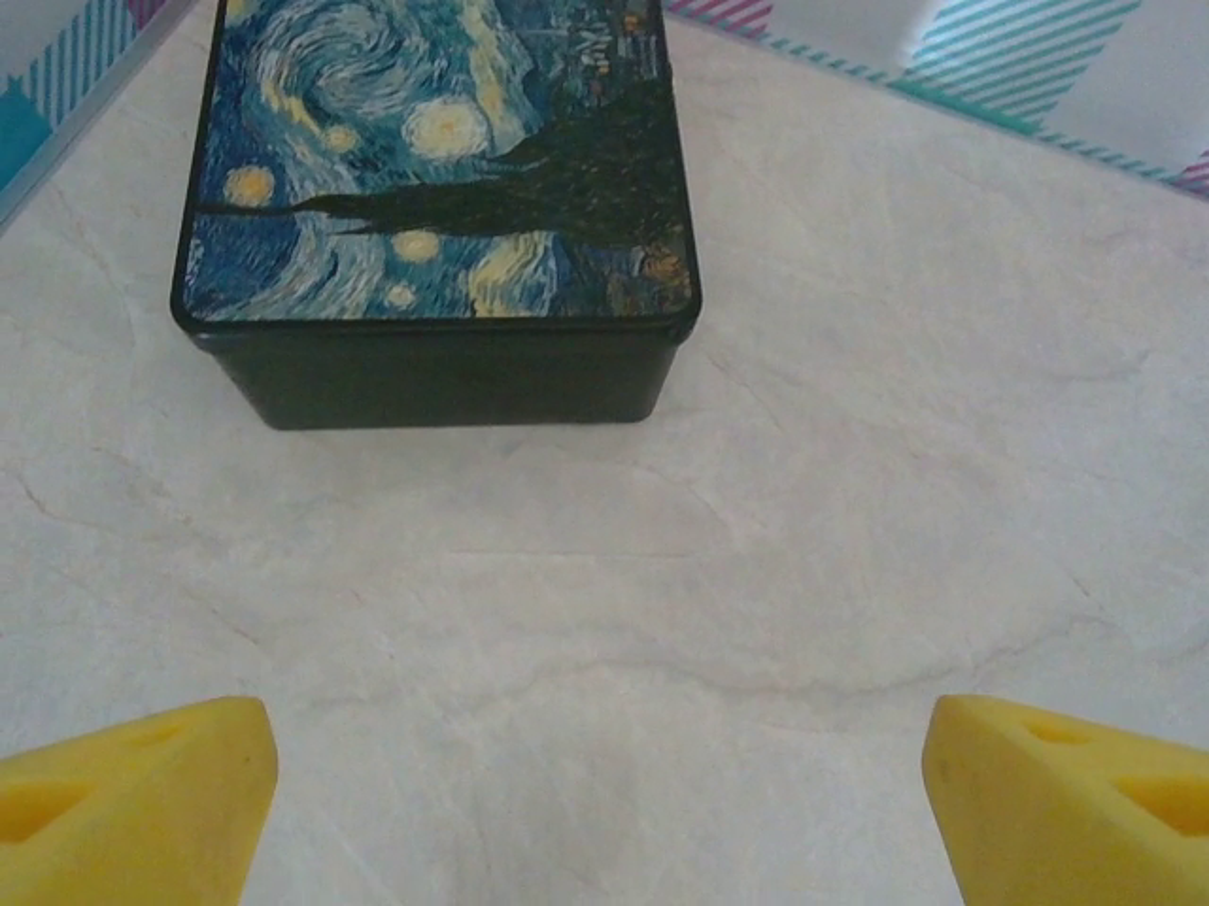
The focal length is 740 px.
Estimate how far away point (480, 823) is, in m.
0.270
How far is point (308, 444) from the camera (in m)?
0.316
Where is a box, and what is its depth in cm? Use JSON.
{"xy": [439, 227], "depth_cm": 26.0}
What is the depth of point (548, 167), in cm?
27.4
